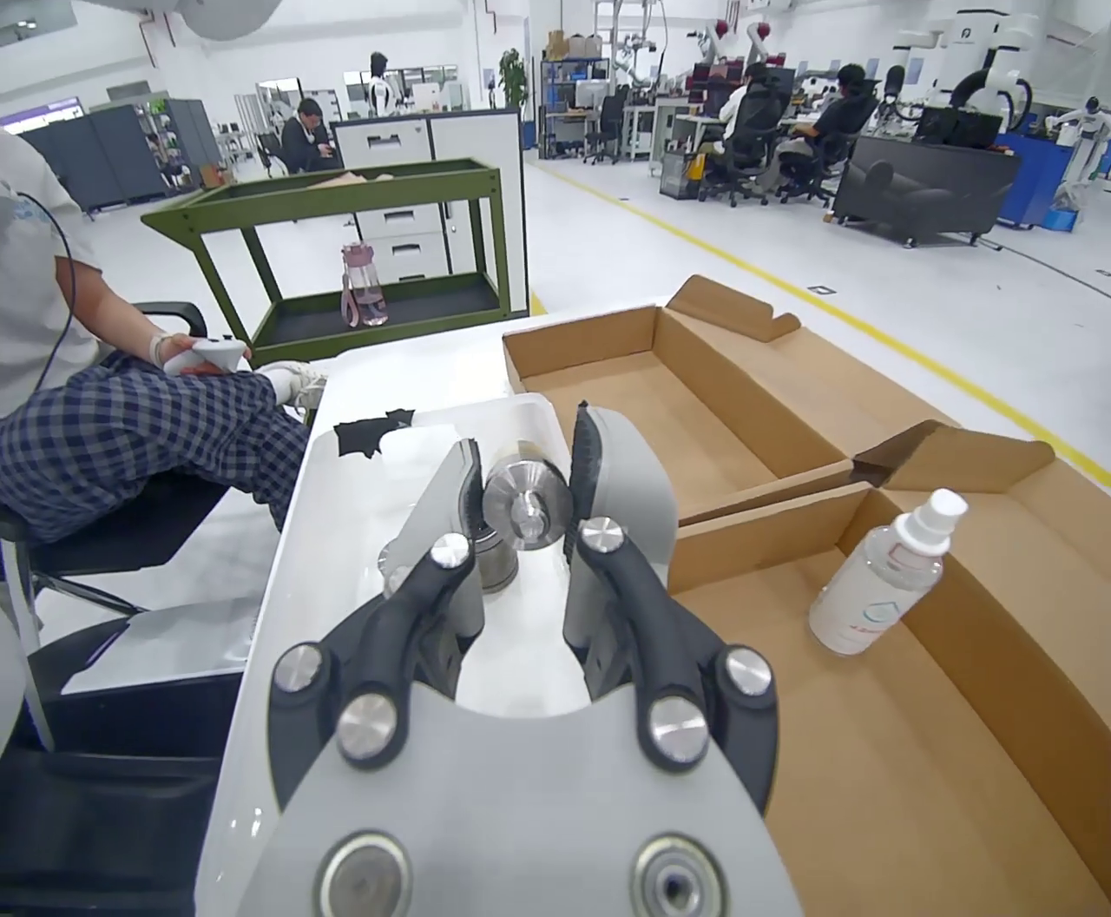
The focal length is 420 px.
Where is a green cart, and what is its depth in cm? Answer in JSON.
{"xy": [388, 196], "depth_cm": 84.4}
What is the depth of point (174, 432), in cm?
47.5
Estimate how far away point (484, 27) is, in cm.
493.5
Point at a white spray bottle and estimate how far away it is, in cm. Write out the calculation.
Location: (878, 579)
Opposite edges: (862, 539), (919, 600)
Span in the image = sqrt((919 - 862)^2 + (600 - 539)^2) = 83 px
Actual span: about 4.1 cm
Depth = focal length * actual span / span in the image = 420 * 4.1 / 83 = 20.7 cm
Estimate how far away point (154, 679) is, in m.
0.52
